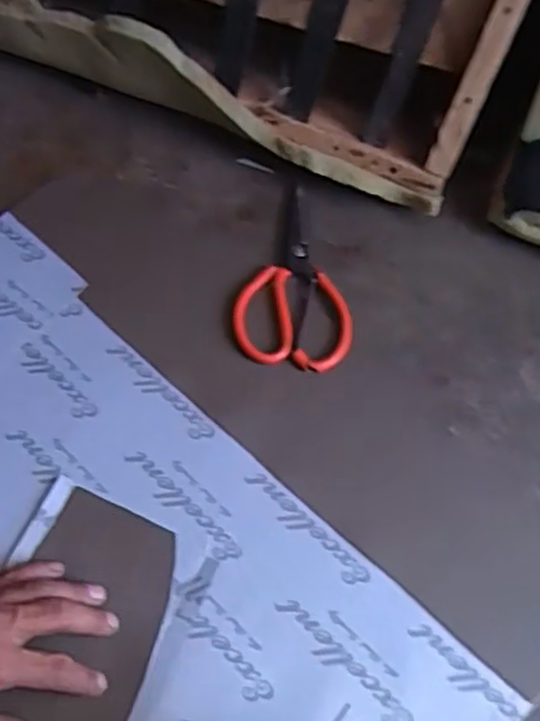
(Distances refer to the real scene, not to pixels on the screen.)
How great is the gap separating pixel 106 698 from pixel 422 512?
10.90 inches

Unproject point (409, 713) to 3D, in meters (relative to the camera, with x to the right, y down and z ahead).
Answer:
(0.096, 0.245, 0.524)

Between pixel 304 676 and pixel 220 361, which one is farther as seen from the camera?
pixel 220 361

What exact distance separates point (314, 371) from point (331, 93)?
27.5cm

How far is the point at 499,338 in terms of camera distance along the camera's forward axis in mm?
671

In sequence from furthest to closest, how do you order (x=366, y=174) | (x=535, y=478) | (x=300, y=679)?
(x=366, y=174), (x=535, y=478), (x=300, y=679)

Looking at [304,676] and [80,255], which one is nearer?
[304,676]

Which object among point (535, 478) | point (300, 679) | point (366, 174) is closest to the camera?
point (300, 679)

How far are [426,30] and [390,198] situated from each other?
15.1 cm

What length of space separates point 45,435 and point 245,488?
0.17m

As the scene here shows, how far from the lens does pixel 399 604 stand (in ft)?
1.82

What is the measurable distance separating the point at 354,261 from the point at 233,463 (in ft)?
0.74

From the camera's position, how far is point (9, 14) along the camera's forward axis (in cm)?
68.5

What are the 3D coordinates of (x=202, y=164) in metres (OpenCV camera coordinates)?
(-0.067, -0.194, 0.703)

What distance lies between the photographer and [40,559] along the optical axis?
52.7 centimetres

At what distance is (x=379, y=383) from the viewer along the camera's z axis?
0.62 metres

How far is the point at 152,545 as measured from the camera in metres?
0.55

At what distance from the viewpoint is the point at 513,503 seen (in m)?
0.60

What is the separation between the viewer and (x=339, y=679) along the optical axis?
52.8 centimetres

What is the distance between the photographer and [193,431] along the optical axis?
59.5 cm

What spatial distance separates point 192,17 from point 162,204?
0.18m

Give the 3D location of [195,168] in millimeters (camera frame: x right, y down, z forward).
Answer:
(-73, -188, 701)

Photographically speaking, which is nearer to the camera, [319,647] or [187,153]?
[319,647]
